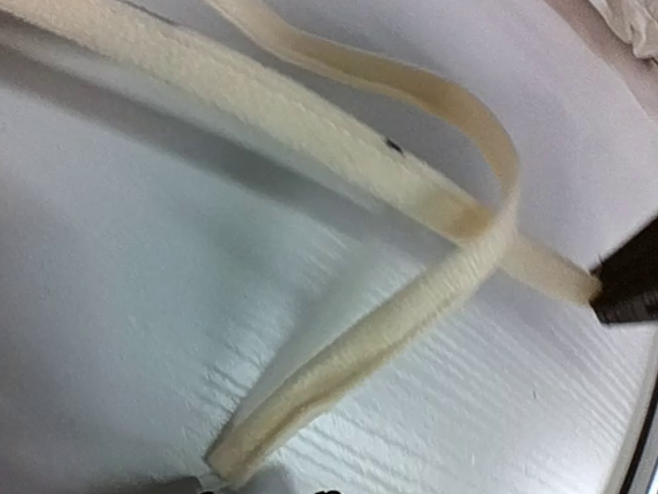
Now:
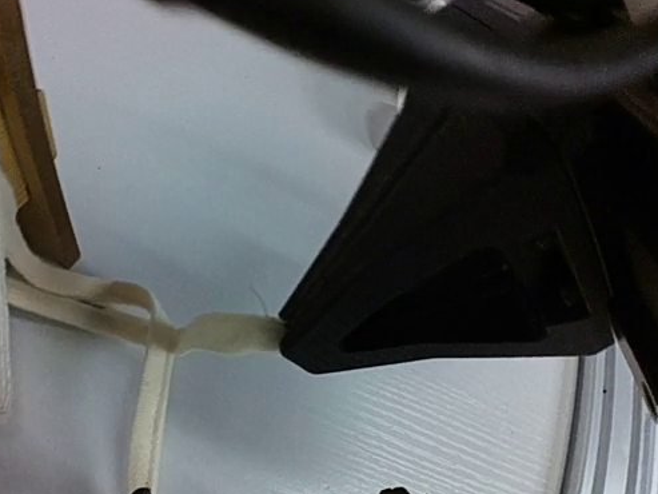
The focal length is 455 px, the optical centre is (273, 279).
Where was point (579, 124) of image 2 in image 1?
moved
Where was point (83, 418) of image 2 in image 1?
[48, 205]
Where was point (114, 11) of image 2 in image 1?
out of view
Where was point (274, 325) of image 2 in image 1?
on the gripper
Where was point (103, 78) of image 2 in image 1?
out of view
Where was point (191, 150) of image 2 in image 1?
out of view
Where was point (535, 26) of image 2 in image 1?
moved
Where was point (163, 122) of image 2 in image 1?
out of view
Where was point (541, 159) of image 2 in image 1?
out of view
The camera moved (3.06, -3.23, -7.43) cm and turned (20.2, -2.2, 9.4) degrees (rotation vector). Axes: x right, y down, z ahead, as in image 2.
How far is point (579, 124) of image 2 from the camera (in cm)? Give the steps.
Same point in image 1: it moved, so can't triangulate
Estimated depth ≈ 5.2 cm
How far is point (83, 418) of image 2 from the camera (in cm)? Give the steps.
Same point in image 1: (48, 205)
Lens distortion: too large to triangulate
Estimated depth ≈ 17.5 cm
